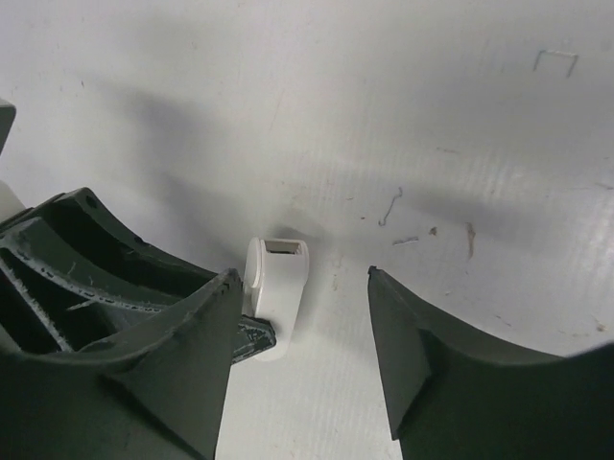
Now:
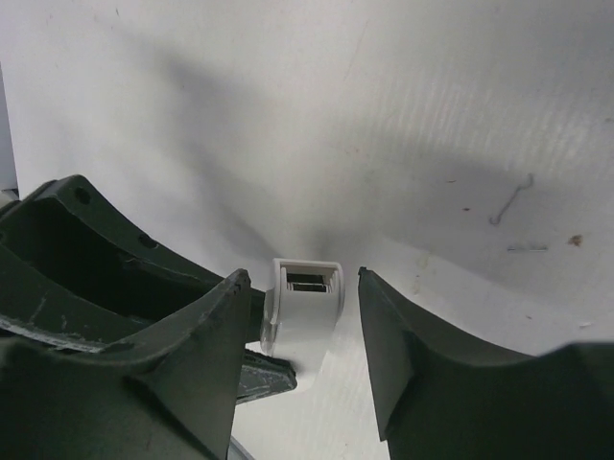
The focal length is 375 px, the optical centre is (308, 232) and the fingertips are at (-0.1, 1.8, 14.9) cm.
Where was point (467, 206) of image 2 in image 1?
[363, 215]
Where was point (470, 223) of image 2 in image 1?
[366, 228]
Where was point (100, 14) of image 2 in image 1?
[65, 85]
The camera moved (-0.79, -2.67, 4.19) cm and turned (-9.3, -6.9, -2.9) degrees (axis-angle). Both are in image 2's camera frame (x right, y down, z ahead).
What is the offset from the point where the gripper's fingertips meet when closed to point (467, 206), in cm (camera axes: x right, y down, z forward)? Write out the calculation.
Same point in image 1: (363, 215)
Lens distortion: small
Corrected for the turn = (363, 215) rotated by (9.3, 6.9, 2.9) degrees = (414, 156)
Shift in x = 414 − 467 = -53 px
Pixels from centre = 414 − 308 = 106 px
Depth = (focal length × move right − pixels from centre × move ahead) / shift = (375 × (-0.79) − 106 × 4.19) / (-53) = (-296.25 − 444.14) / (-53) = -740.39 / (-53) = 14.0 cm
Right of the camera = (x − centre x) × depth / focal length = (467 − 308) × 14.0 / 375 = 5.9 cm
Down from the camera = (y − centre y) × depth / focal length = (206 − 232) × 14.0 / 375 = -1.0 cm
Offset = (right, down, depth) − fingertips = (5.9, -1.0, 14.0) − (-0.1, 1.8, 14.9) = (6.0, -2.8, -0.9) cm
Between the fingers? no
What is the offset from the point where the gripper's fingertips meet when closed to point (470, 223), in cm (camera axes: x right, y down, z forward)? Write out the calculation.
Same point in image 1: (366, 228)
Lens distortion: small
Corrected for the turn = (366, 228) rotated by (9.3, 6.9, 2.9) degrees = (416, 170)
Shift in x = 416 − 470 = -54 px
Pixels from centre = 416 − 308 = 108 px
Depth = (focal length × move right − pixels from centre × move ahead) / shift = (375 × (-0.79) − 108 × 4.19) / (-54) = (-296.25 − 452.52) / (-54) = -748.77 / (-54) = 13.9 cm
Right of the camera = (x − centre x) × depth / focal length = (470 − 308) × 13.9 / 375 = 6.0 cm
Down from the camera = (y − centre y) × depth / focal length = (223 − 232) × 13.9 / 375 = -0.3 cm
Offset = (right, down, depth) − fingertips = (6.0, -0.3, 13.9) − (-0.1, 1.8, 14.9) = (6.1, -2.1, -1.0) cm
Between the fingers? no
